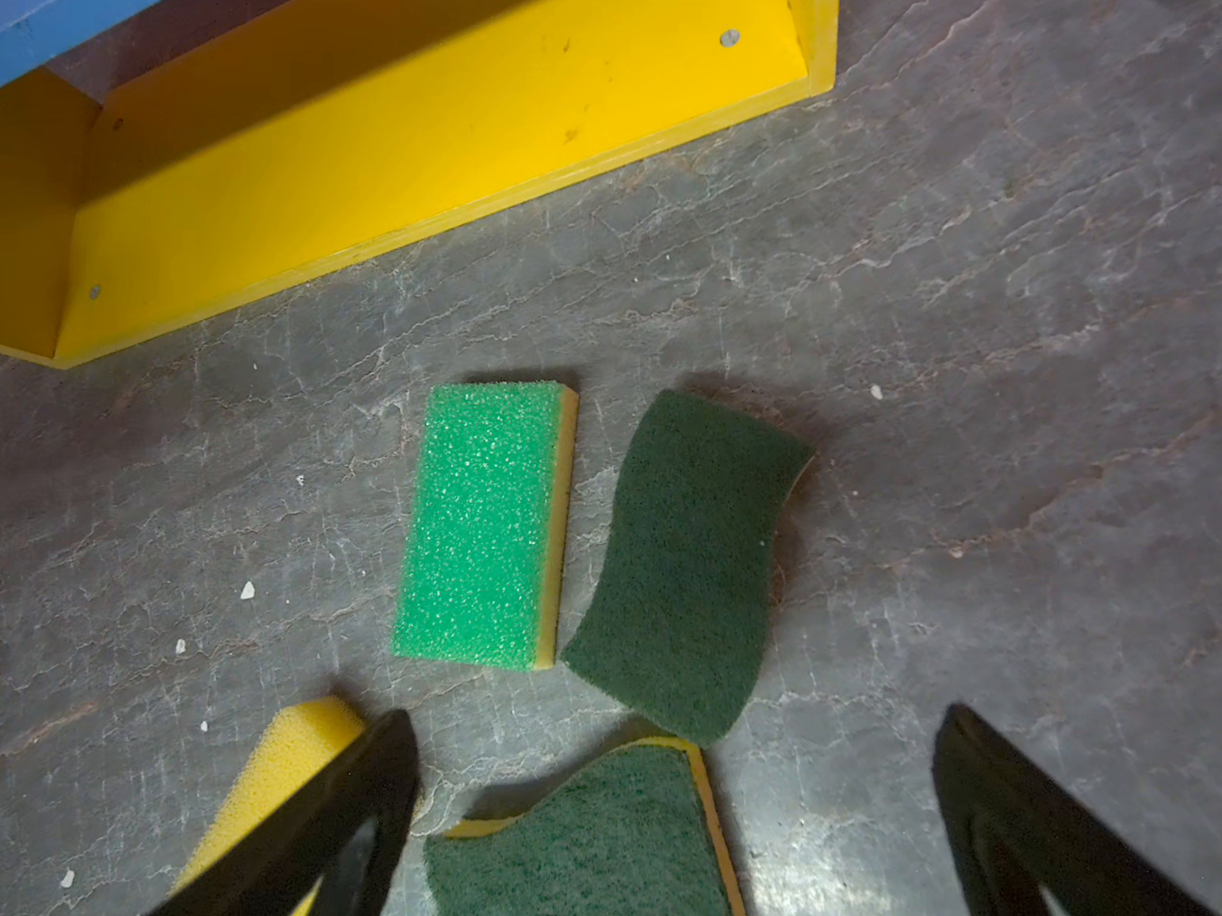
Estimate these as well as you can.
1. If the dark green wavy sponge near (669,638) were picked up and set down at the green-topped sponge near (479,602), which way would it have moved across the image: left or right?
left
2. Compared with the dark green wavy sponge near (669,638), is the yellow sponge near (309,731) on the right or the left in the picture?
left
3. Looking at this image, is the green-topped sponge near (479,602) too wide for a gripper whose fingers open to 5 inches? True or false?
False
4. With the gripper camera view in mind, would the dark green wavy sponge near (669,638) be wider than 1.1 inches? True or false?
True
